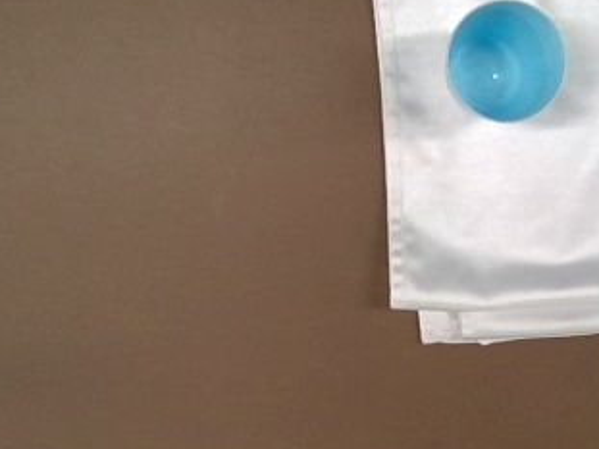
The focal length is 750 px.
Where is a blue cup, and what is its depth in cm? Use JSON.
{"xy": [505, 51], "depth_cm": 45.5}
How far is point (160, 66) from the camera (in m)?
0.56
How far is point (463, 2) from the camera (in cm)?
53.8
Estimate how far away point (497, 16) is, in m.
0.46
